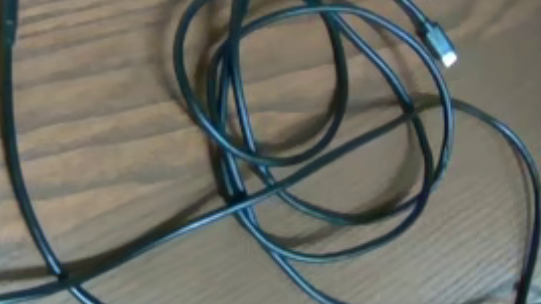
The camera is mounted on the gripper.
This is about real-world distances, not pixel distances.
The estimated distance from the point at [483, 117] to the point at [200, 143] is 0.202 meters.
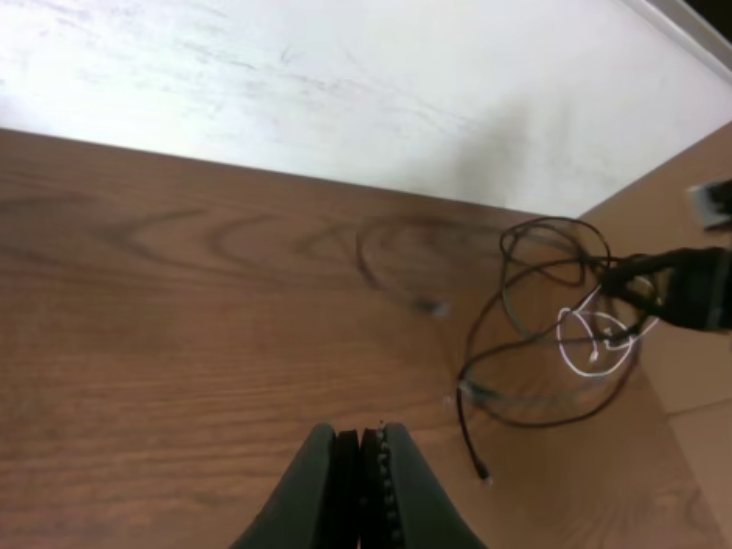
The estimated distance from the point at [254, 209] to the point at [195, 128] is 0.107 meters.
